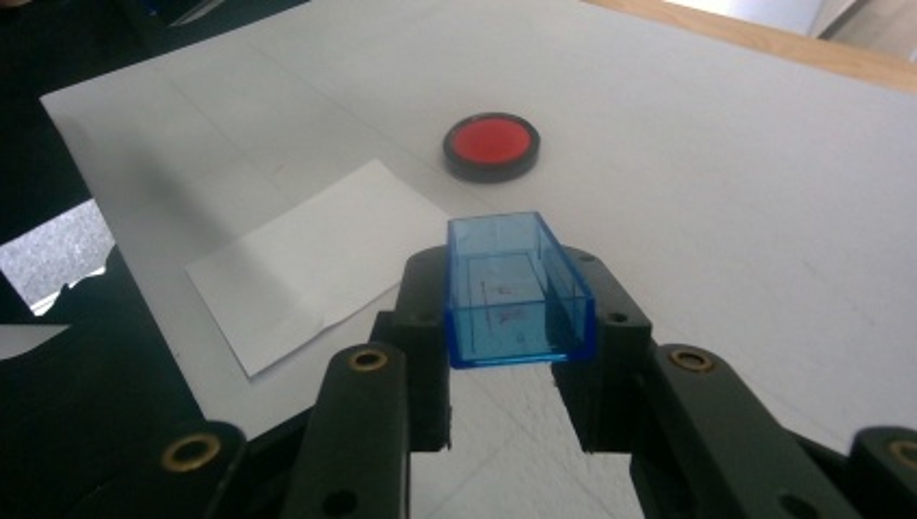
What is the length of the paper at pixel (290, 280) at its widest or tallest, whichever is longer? Estimated 5.8 inches.
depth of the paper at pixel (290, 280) It's about 11.0 inches away.
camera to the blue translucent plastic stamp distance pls About 3.2 inches.
